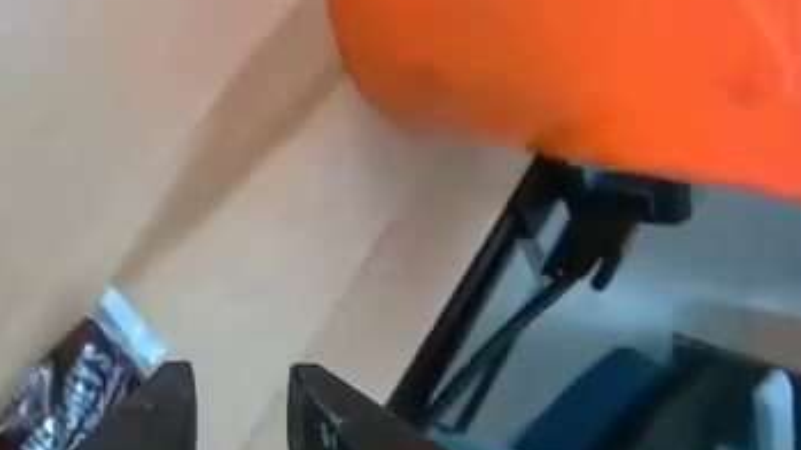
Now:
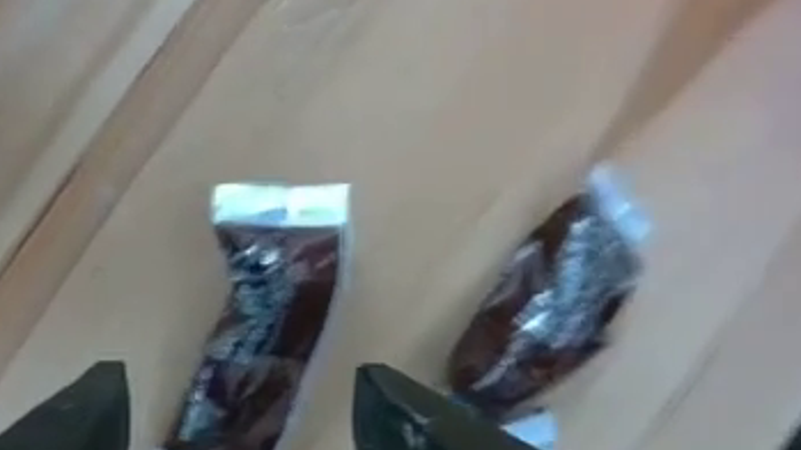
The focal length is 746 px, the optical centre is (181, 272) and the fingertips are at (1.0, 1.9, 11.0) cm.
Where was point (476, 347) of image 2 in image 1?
out of view
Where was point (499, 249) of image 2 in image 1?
[2, 377]
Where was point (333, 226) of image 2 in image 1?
out of view
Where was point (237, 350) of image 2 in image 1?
out of view
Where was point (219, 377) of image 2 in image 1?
out of view
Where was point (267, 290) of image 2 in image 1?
out of view
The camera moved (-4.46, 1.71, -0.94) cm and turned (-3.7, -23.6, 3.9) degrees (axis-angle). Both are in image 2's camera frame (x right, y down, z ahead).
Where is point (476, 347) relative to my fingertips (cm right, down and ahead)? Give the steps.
In image 1: out of view, so can't triangulate
Estimated depth ≈ 18.2 cm
Right of the camera = (x − centre x) × depth ÷ focal length = (476 − 181) × 18.2 ÷ 746 = 7.2 cm
Down from the camera = (y − centre y) × depth ÷ focal length = (347 − 272) × 18.2 ÷ 746 = 1.8 cm
From the fingertips = (right, down, depth) − fingertips = (7.2, 1.8, 18.2) − (1.0, 1.9, 11.0) = (6.2, -0.1, 7.2) cm
Between the fingers? no
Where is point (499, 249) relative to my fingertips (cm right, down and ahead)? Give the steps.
In image 1: (2, 377)
Lens distortion: small
With the camera's turn undone = (2, 377) rotated by (3.7, 23.6, -3.9) degrees = (320, 328)
Parallax in x = 320 − 499 = -179 px
Pixels from centre = 320 − 181 = 139 px
Depth = (focal length × move right − pixels from centre × move ahead) ÷ parallax = (746 × (-4.46) − 139 × (-0.94)) ÷ (-179) = (-3327.16 − (-130.66)) ÷ (-179) = -3196.5 ÷ (-179) = 17.9 cm
Right of the camera = (x − centre x) × depth ÷ focal length = (499 − 181) × 17.9 ÷ 746 = 7.6 cm
Down from the camera = (y − centre y) × depth ÷ focal length = (249 − 272) × 17.9 ÷ 746 = -0.6 cm
From the fingertips = (right, down, depth) − fingertips = (7.6, -0.6, 17.9) − (1.0, 1.9, 11.0) = (6.6, -2.5, 6.9) cm
Between the fingers? no
